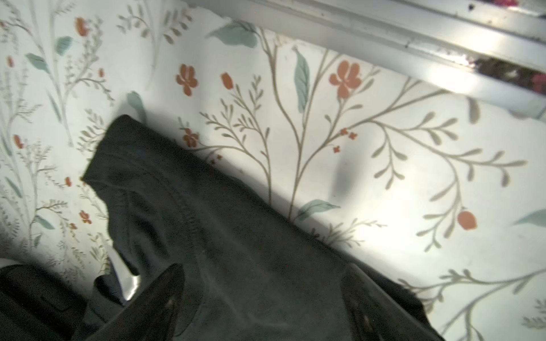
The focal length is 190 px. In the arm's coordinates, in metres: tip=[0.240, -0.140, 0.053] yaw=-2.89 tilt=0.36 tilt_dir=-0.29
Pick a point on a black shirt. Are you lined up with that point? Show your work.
Black shirt: pixel (251, 251)
Spot straight below the gripper: (275, 238)
Gap right in the picture: about -0.015 m
Gap up in the picture: about -0.009 m
Picture right, in the arm's axes = (cos(yaw), sin(yaw)) = (cos(-2.89), sin(-2.89)) = (-0.969, -0.249)
Picture up, in the arm's axes = (-sin(yaw), cos(yaw)) = (0.249, -0.969)
Move = gap right * picture right + gap up * picture up = -0.015 * (-0.969, -0.249) + (-0.009) * (0.249, -0.969) = (0.012, 0.012) m
New position = tip + move = (0.240, -0.140) + (0.012, 0.012) = (0.252, -0.128) m
Distance to move = sqrt(0.012^2 + 0.012^2) = 0.017 m
Lined up (within 0.02 m)? 0.017 < 0.02, so yes
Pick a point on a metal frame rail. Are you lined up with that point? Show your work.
Metal frame rail: pixel (414, 59)
Spot straight below the gripper: (275, 238)
Gap right in the picture: about 0.060 m
Gap up in the picture: about 0.094 m
Picture right, in the arm's axes = (cos(yaw), sin(yaw)) = (cos(-2.89), sin(-2.89)) = (-0.969, -0.249)
Picture up, in the arm's axes = (-sin(yaw), cos(yaw)) = (0.249, -0.969)
Move = gap right * picture right + gap up * picture up = 0.060 * (-0.969, -0.249) + 0.094 * (0.249, -0.969) = (-0.035, -0.106) m
New position = tip + move = (0.240, -0.140) + (-0.035, -0.106) = (0.205, -0.246) m
Distance to move = sqrt((-0.035)^2 + (-0.106)^2) = 0.112 m
Lined up (within 0.02 m)? 0.112 >= 0.02, so no
